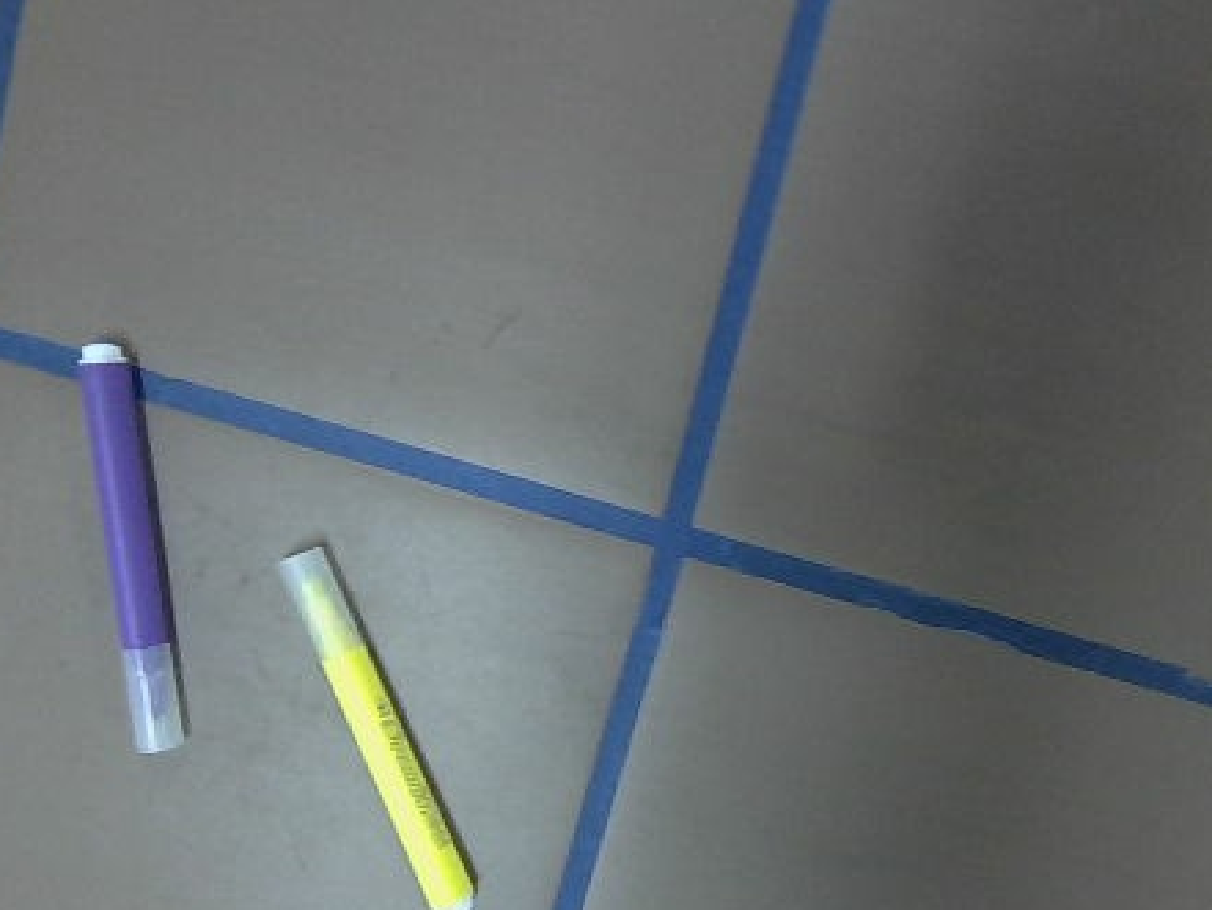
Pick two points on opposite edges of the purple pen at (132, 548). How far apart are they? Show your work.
Actual span ≈ 13.3 cm
Opposite edges: (102, 345), (163, 748)
Span in pixels = √((163 − 102)² + (748 − 345)²) = 408 px
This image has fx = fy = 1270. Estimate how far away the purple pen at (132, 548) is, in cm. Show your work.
Depth = focal length × actual span ÷ span in pixels = 1270 × 13.3 ÷ 408 = 41.4 cm
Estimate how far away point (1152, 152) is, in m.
0.397
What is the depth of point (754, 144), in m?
0.398
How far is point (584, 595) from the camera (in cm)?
42.4
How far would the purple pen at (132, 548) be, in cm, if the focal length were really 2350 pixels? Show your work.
Depth = focal length × actual span ÷ span in pixels = 2350 × 13.3 ÷ 408 = 76.6 cm
